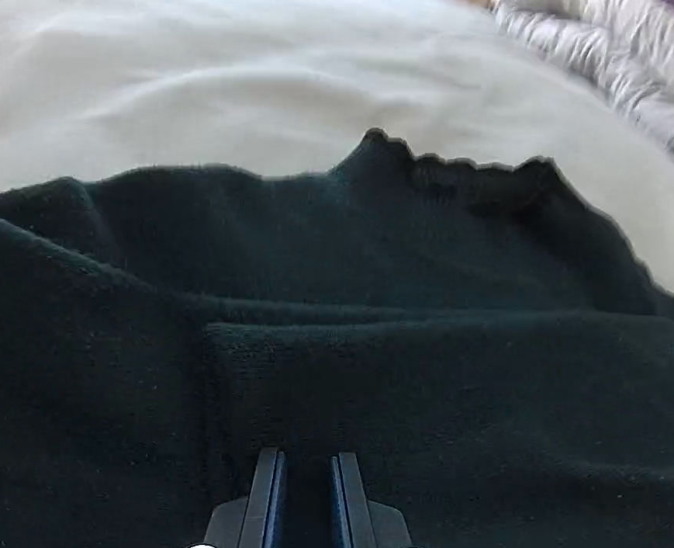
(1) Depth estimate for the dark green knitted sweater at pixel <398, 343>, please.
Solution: 0.155 m.
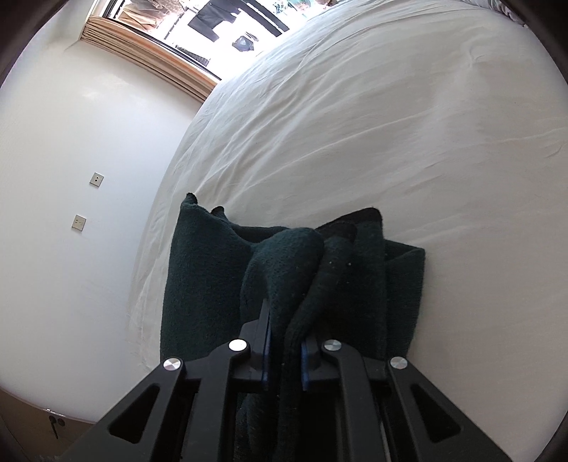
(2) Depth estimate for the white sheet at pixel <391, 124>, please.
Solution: 0.173 m.
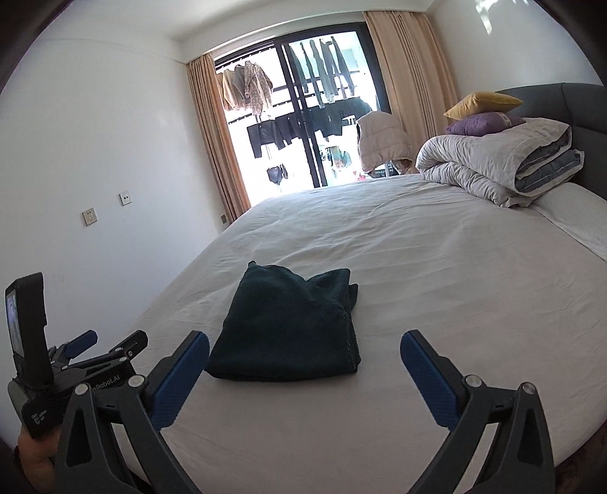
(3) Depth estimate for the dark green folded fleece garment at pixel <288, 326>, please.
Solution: 0.432 m.
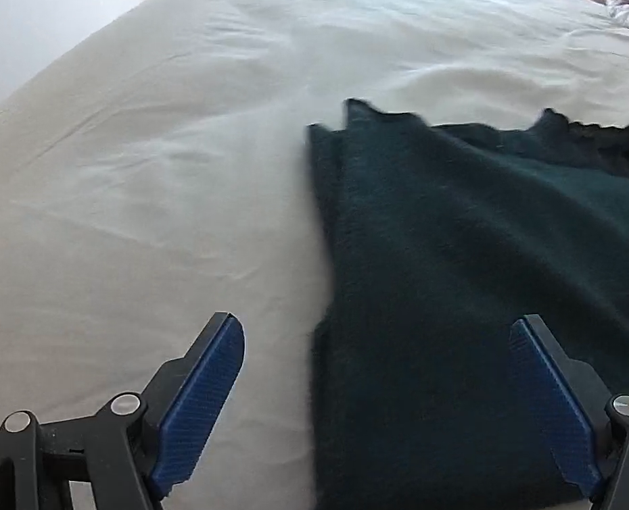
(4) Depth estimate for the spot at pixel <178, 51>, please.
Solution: 0.403 m.
